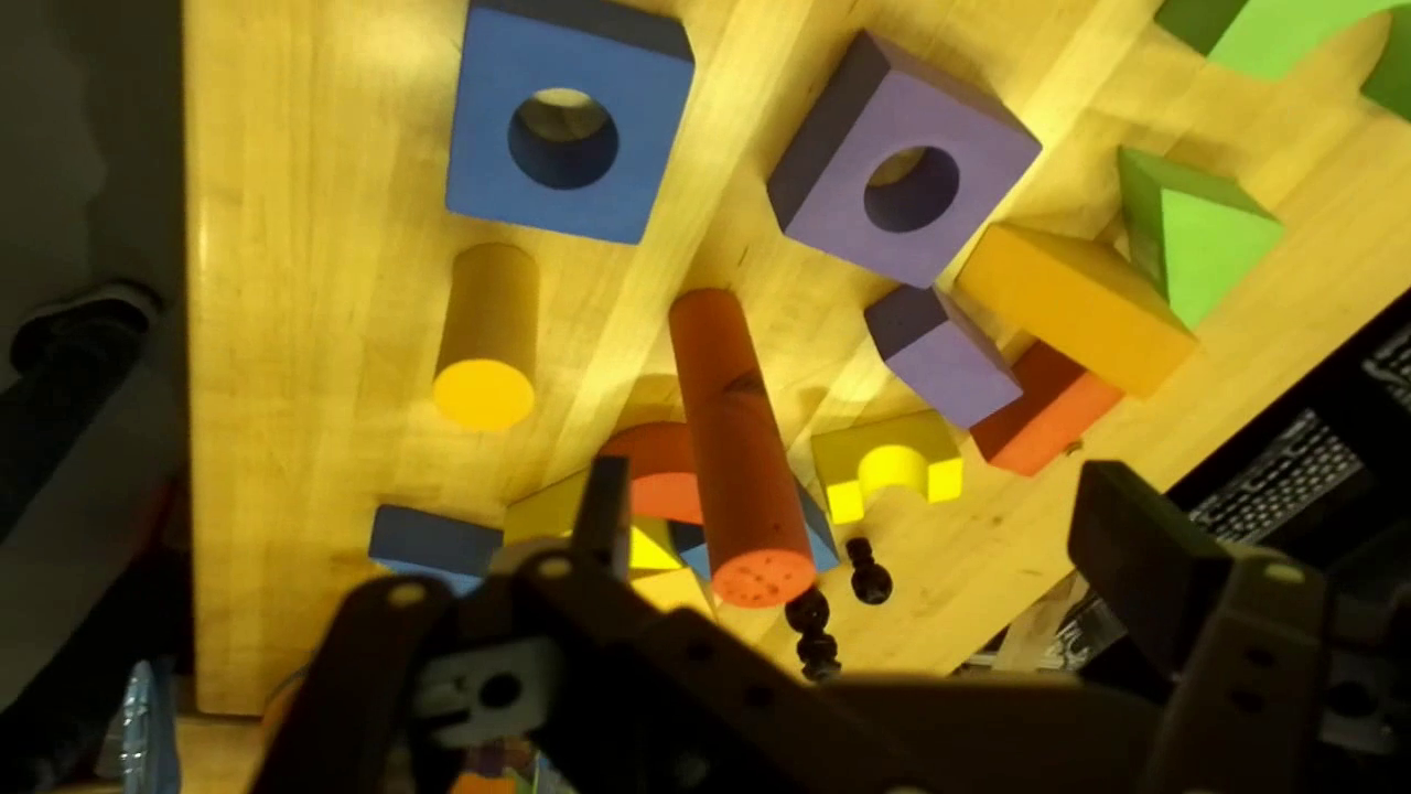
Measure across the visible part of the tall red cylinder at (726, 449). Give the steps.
Physical span ≈ 3.5 cm
Endpoints: (693, 455), (781, 440)
Span in the image = √((781 − 693)² + (455 − 440)²) = 89 px
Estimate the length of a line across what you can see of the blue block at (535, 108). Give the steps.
Physical span ≈ 7.3 cm
Endpoints: (457, 95), (674, 132)
Span in the image = √((674 − 457)² + (132 − 95)²) = 220 px
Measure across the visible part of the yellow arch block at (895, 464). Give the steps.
Physical span ≈ 7.7 cm
Endpoints: (820, 482), (958, 450)
Span in the image = √((958 − 820)² + (482 − 450)²) = 142 px
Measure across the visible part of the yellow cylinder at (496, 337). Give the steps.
Physical span ≈ 3.5 cm
Endpoints: (442, 335), (536, 339)
Span in the image = √((536 − 442)² + (339 − 335)²) = 94 px
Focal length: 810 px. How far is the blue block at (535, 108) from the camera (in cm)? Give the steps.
Distance = focal length × physical span / span in the image = 810 × 7.3 / 220 = 26.9 cm
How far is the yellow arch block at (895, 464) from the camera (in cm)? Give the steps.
Distance = focal length × physical span / span in the image = 810 × 7.7 / 142 = 43.9 cm
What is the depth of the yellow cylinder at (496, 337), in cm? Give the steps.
Distance = focal length × physical span / span in the image = 810 × 3.5 / 94 = 30.2 cm
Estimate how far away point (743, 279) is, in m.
0.380
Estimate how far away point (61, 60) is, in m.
1.107
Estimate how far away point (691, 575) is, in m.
0.484
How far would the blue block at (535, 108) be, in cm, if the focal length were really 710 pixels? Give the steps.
Distance = focal length × physical span / span in the image = 710 × 7.3 / 220 = 23.6 cm
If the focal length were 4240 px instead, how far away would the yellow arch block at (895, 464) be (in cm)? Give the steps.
Distance = focal length × physical span / span in the image = 4240 × 7.7 / 142 = 229.9 cm
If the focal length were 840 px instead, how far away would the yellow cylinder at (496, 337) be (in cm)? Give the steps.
Distance = focal length × physical span / span in the image = 840 × 3.5 / 94 = 31.3 cm
